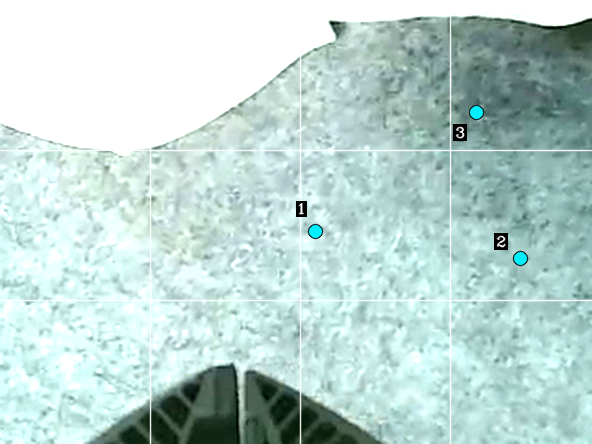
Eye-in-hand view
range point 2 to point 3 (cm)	3.8
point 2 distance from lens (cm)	20.5
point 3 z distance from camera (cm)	19.8
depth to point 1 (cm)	20.8
